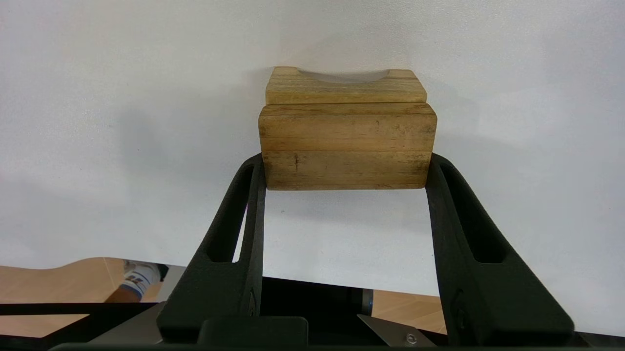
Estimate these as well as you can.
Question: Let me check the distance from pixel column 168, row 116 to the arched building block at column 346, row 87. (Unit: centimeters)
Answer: 8.3 centimeters

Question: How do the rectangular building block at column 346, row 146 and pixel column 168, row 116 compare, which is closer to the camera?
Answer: the rectangular building block at column 346, row 146

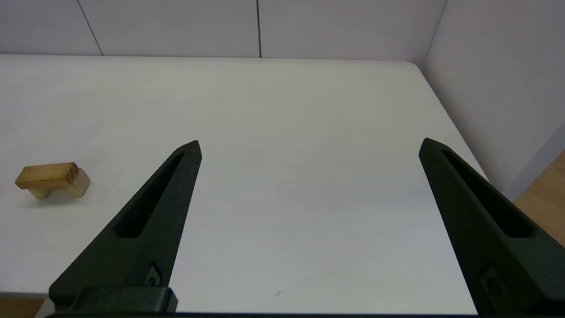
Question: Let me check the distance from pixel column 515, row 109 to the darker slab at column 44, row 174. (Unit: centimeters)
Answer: 62.4 centimeters

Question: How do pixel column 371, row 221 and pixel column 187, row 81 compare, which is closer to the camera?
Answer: pixel column 371, row 221

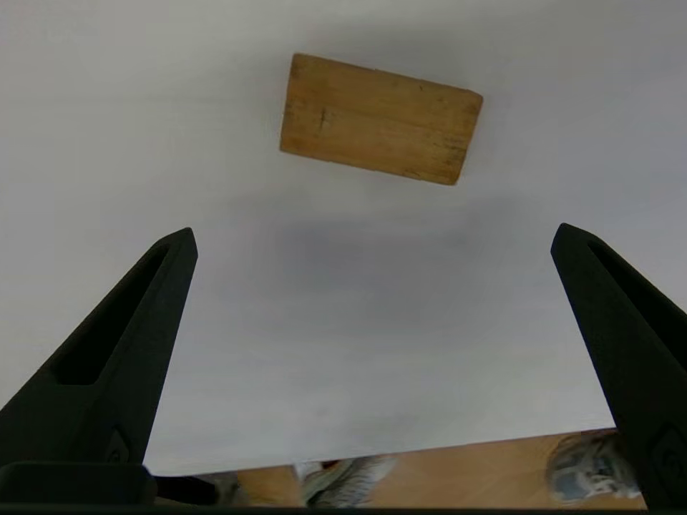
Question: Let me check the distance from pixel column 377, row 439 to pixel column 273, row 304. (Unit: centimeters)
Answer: 8.9 centimeters

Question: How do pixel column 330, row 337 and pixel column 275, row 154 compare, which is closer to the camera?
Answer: pixel column 275, row 154

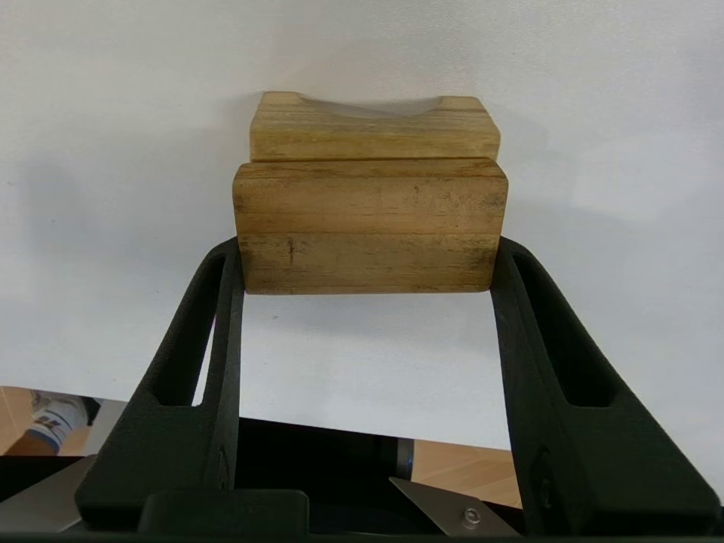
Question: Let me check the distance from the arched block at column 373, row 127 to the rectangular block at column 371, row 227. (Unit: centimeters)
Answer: 2.6 centimeters

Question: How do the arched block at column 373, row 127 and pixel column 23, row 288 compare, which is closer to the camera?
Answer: the arched block at column 373, row 127

